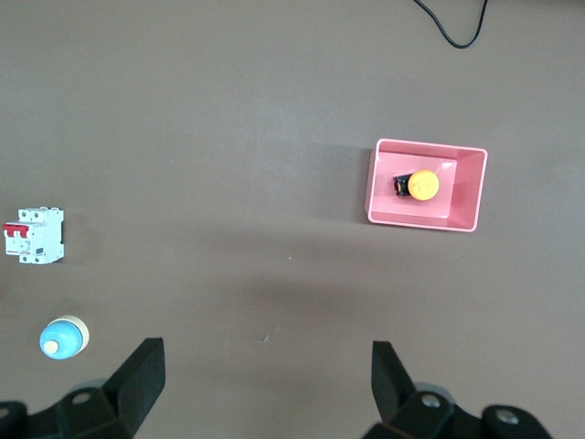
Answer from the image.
depth from camera for the yellow button
Options: 1556 mm | 239 mm | 446 mm | 833 mm
Answer: 446 mm
Measure the width of the yellow button from the image.
Options: 192 mm | 39 mm | 66 mm | 113 mm
Answer: 39 mm
What depth would a depth sensor at the camera report for the pink bin?
Options: 2202 mm | 1068 mm | 518 mm
Answer: 518 mm
